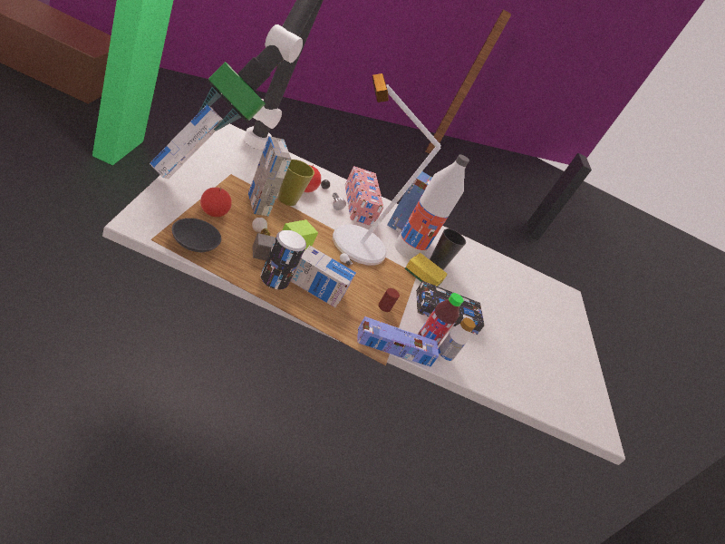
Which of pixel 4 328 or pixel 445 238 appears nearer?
pixel 445 238

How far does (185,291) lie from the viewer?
2.406m

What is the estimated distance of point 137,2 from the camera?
7.781 feet

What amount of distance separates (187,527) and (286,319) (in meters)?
1.016

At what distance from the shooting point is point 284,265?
3.932 feet

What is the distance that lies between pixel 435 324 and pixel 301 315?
0.303m

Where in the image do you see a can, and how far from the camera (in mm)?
(283, 259), 1190 mm

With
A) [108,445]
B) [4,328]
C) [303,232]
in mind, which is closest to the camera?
[303,232]

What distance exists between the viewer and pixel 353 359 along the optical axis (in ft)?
8.269

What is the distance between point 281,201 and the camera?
4.960 ft

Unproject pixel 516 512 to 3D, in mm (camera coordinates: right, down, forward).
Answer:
(609, 953, 2256)

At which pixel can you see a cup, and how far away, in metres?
[294, 182], 1.462 metres

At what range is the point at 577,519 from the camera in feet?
7.759

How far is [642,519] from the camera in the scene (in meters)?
1.879

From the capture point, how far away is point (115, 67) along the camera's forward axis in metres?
2.546

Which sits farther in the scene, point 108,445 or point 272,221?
point 108,445

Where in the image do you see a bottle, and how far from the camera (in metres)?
(432, 209), 1.472 metres

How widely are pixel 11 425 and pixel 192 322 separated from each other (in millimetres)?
741

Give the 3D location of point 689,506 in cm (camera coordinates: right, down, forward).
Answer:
(99.2, 71.1, 172.8)

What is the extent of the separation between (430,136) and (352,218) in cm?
37.2
